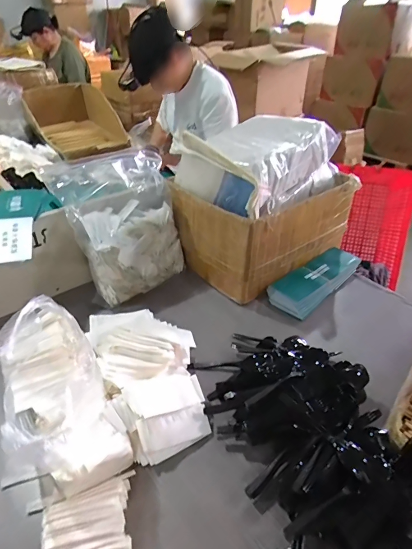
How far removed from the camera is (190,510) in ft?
1.521

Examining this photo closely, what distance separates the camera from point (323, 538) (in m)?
0.430

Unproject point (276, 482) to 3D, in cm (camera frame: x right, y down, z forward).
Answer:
(9.8, 29.2, 49.5)

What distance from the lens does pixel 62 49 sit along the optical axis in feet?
7.833

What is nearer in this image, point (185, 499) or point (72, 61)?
point (185, 499)

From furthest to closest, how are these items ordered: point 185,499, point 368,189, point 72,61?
1. point 72,61
2. point 368,189
3. point 185,499

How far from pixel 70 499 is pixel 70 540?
4.7 centimetres

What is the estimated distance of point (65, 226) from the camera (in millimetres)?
758

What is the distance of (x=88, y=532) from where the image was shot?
0.434 metres

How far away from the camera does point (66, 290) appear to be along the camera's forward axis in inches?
33.65

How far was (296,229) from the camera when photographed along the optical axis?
0.803 metres

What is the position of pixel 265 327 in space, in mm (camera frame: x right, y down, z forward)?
(131, 117, 770)

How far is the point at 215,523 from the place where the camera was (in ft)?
1.480

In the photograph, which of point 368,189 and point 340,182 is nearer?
point 340,182

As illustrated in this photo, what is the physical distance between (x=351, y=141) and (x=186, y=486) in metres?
2.349

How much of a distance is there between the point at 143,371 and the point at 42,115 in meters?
1.875

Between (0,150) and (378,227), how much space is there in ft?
5.511

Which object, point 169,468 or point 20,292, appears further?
point 20,292

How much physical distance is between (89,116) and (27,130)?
374 mm

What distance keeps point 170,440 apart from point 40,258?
0.480m

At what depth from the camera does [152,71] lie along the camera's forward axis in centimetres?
133.9

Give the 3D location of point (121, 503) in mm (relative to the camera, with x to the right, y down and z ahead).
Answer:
(-110, 300, 461)

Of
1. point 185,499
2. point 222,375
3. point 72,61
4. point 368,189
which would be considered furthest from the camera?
point 72,61
